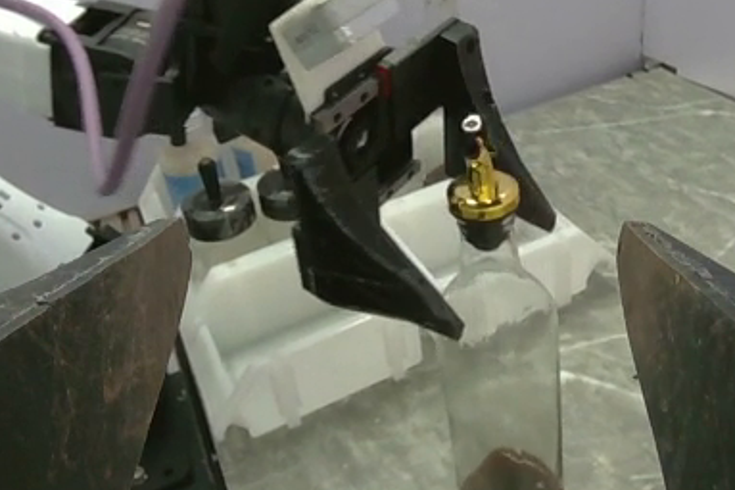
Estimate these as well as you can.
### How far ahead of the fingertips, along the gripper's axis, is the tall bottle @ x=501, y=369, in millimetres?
80 millimetres or so.

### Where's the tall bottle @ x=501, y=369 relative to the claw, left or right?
The answer is right.

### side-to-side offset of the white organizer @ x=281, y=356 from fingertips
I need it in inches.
3.9 inches to the left, roughly.

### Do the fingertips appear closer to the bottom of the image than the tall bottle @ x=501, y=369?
No.

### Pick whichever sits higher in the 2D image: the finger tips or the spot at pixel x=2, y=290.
In the 2D image, the finger tips appear higher than the spot at pixel x=2, y=290.

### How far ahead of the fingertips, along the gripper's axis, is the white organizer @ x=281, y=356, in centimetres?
14.7 centimetres or so.

